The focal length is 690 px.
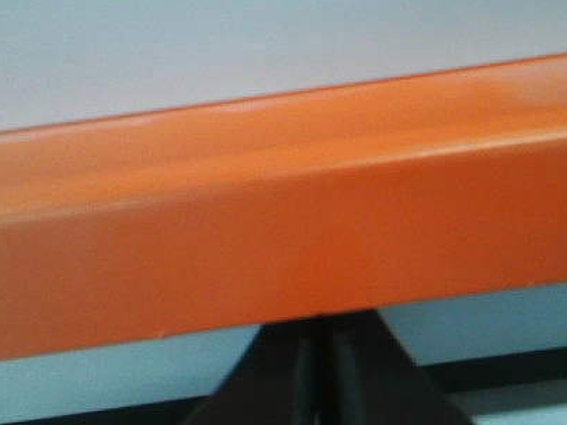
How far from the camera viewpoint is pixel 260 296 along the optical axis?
0.296 feet

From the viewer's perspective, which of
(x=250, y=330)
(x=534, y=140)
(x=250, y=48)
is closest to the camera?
(x=534, y=140)

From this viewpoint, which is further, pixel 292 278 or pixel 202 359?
pixel 202 359

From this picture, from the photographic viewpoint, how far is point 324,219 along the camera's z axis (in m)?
0.086

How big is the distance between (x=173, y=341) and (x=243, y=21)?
0.230 feet

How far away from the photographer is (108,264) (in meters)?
0.088

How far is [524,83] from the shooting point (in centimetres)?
9.9

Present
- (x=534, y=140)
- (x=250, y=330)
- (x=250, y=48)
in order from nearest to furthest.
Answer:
(x=534, y=140) < (x=250, y=48) < (x=250, y=330)

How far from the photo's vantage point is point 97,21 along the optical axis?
10.1 centimetres

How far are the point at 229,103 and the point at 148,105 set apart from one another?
13 millimetres

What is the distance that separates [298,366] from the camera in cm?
8.7

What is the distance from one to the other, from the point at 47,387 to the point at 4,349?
59mm

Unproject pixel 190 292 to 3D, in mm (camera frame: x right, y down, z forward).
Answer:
(-12, 10, 89)

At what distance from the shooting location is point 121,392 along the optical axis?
149mm

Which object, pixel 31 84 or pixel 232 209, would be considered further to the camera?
pixel 31 84

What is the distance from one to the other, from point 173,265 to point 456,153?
38 millimetres

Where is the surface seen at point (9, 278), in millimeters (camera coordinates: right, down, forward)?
(-34, 8, 88)

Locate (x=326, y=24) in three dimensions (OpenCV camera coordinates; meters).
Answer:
(0.006, -0.028, 0.102)

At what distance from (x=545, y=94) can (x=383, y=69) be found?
0.99 inches

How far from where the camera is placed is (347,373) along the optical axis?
86 mm

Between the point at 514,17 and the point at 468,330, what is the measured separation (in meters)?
0.068

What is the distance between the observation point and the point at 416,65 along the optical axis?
4.19 inches

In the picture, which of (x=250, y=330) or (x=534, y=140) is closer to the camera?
(x=534, y=140)
